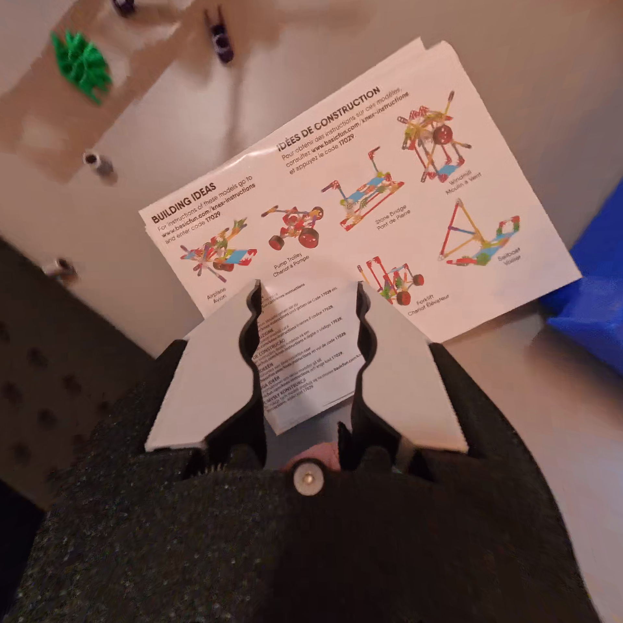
| pixel [301, 98] ↔ pixel [219, 360] distance (inches) | 6.0 |
| closer one (pixel [348, 422], pixel [352, 566]) | pixel [352, 566] |
| depth of pixel [529, 207] (inches) | 5.9 |
| viewer distance to pixel [258, 131] (inches) | 5.9 |
| farther from viewpoint pixel [564, 214] vs pixel [219, 360] | pixel [564, 214] |
| pixel [301, 98] depth (from camera) (inches) | 5.8 |
| pixel [564, 214] / pixel [529, 207] distance (inches) | 1.0 |
| estimated 3D distance, pixel [348, 422] to pixel [352, 566] (inches) | 4.8 |
